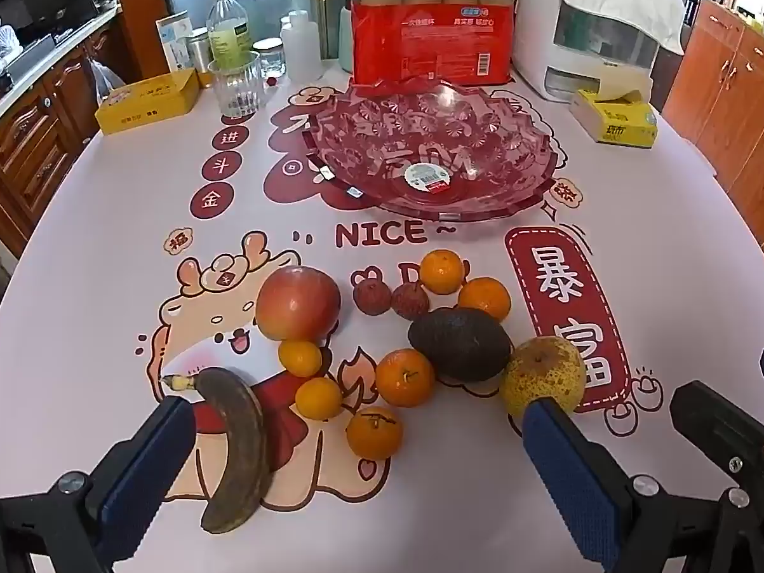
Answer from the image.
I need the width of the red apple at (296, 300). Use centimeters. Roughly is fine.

7 centimeters.

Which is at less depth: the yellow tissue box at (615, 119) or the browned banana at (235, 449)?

The browned banana.

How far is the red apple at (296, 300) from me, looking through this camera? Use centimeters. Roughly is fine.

29 centimeters.

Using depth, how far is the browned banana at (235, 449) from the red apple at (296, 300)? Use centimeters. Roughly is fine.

12 centimeters.

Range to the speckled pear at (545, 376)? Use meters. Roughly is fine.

0.25 meters.

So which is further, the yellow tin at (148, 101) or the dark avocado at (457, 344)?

The yellow tin.

